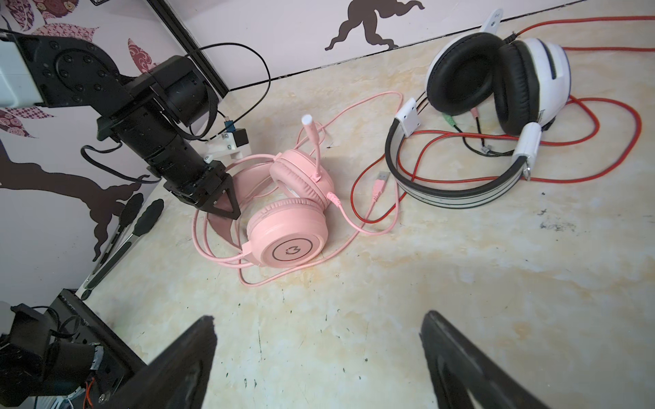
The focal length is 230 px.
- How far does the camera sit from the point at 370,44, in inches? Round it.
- 24in
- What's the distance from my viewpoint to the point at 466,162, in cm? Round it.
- 31cm
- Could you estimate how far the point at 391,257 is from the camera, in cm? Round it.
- 28cm
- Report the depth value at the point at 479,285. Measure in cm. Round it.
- 23cm
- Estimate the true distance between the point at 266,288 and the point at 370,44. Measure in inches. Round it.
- 24in
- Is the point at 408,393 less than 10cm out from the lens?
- no
